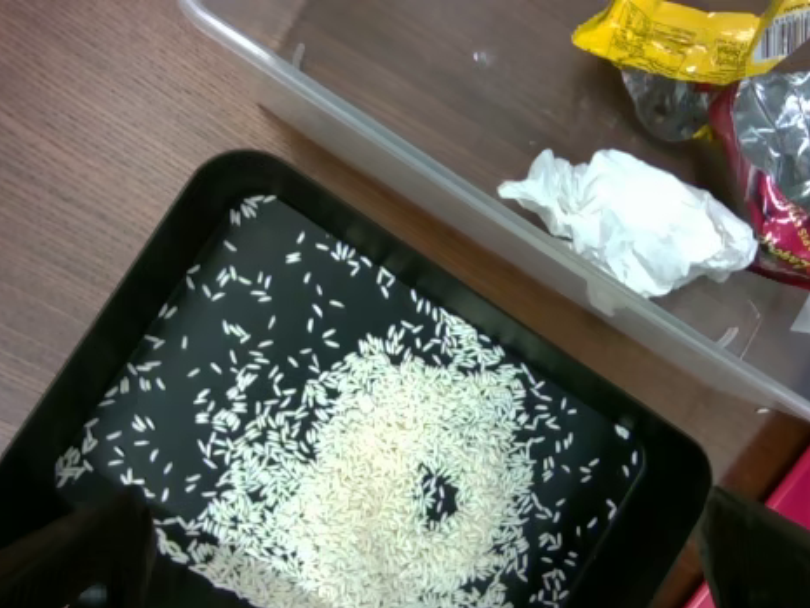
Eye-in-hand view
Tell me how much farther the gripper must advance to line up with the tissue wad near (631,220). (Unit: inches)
The tissue wad near (631,220) is 7.0 inches ahead.
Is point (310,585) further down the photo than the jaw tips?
Yes.
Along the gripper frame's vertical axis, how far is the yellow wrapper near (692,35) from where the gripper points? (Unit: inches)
It's 2.9 inches up in the gripper's frame.
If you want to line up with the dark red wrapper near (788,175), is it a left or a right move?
For the dark red wrapper near (788,175), it's right.
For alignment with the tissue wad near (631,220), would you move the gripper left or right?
Right, that's it.
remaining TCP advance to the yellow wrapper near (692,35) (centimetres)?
Approximately 20.9 centimetres.
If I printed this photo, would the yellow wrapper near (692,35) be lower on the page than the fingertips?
No.
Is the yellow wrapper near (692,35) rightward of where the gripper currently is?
Yes
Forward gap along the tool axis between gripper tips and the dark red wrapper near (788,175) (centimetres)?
Roughly 17.8 centimetres ahead of the tips.
